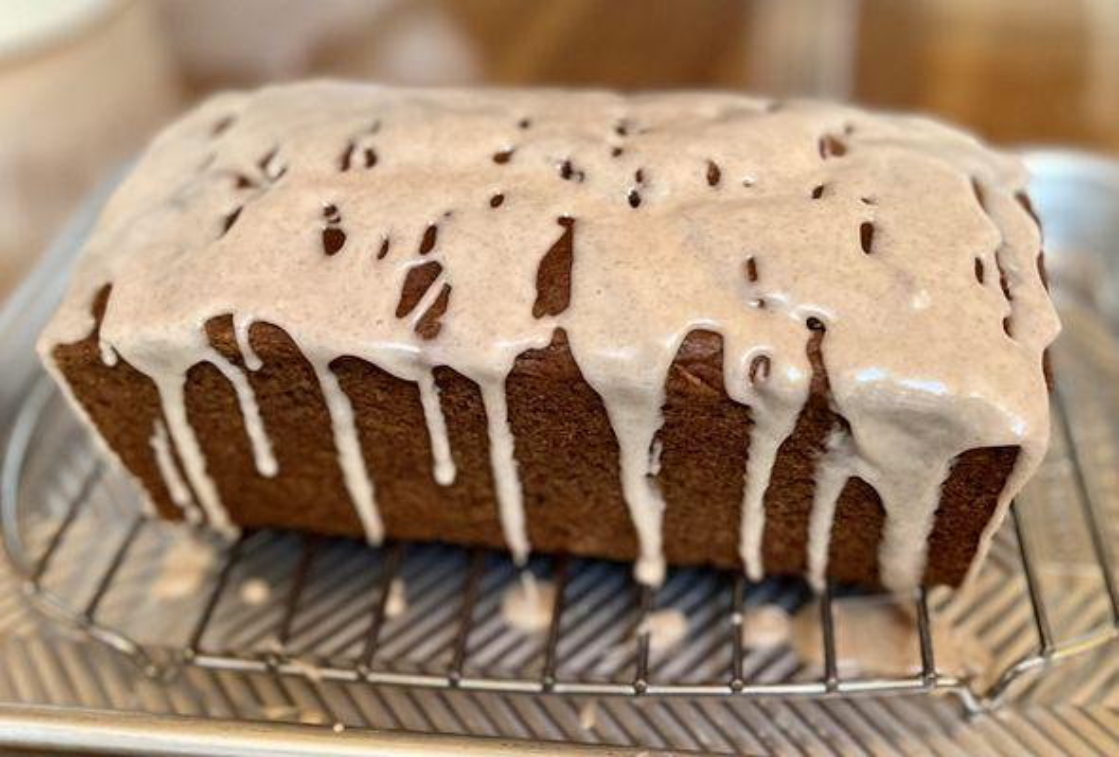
<question>Is the breadth of the loaf of bread seen at (570, 326) smaller than 5.9 centimeters? Return JSON.</question>
<answer>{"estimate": false}</answer>
<question>Need to know how long the loaf of bread seen at (570, 326) is before moving on. Give it in centimeters. Return JSON.</question>
<answer>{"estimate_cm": 22.0}</answer>
<question>Please tell me the depth of the loaf of bread seen at (570, 326) as seen from the camera. Give it in centimeters. Return JSON.</question>
<answer>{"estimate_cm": 35.7}</answer>
